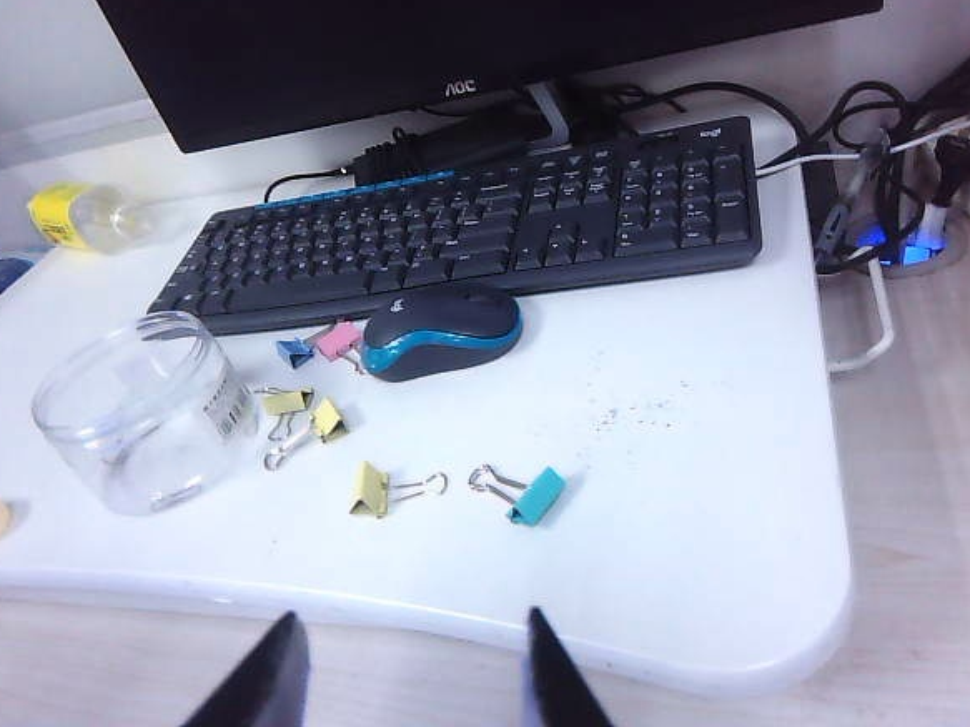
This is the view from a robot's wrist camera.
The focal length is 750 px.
Looking through the camera, which side of the teal clip does the clips sit on, right or left?

left

If a robot wrongly reported which side of the teal clip the clips is on, what did it report, right or left?

right

